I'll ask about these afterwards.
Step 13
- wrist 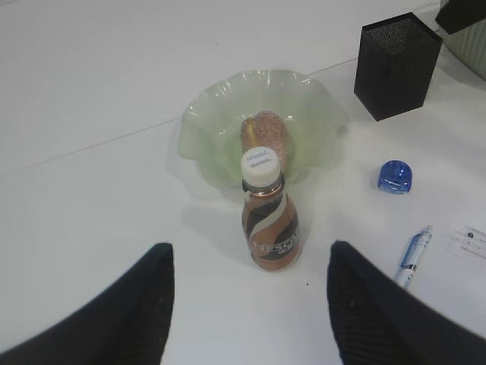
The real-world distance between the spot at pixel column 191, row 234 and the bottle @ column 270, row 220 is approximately 152 mm.
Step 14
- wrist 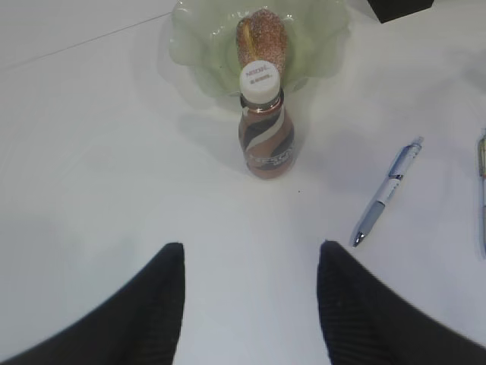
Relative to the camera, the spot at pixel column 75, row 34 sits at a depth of 555 mm.
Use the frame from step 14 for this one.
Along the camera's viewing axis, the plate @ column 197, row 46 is 488 mm out.
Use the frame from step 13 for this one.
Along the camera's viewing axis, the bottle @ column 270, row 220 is 337 mm out.
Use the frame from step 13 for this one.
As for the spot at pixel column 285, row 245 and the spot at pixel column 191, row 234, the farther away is the spot at pixel column 191, row 234.
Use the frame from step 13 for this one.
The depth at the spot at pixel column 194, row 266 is 430 mm.
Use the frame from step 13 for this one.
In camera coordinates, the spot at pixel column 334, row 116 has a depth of 482 mm.
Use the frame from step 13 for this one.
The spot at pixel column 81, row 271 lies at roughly 448 mm from the camera.
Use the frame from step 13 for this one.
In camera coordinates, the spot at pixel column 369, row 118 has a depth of 533 mm.
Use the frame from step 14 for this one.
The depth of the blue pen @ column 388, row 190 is 406 mm.
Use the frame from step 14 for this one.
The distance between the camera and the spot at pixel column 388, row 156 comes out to 430 mm.
